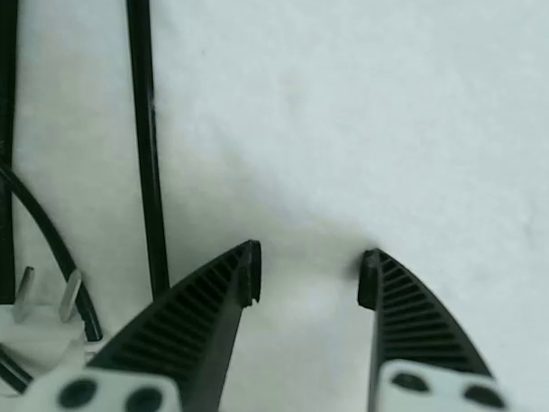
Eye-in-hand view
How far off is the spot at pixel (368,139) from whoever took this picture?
13.0 cm from the camera.

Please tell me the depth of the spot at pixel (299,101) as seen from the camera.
12.6 cm, roughly.

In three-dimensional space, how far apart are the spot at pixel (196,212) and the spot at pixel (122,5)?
It's about 6.6 cm.

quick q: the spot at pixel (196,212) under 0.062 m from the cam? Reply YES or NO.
NO

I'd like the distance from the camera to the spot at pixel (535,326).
Roughly 15.1 cm from the viewpoint.

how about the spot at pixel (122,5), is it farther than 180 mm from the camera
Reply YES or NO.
NO

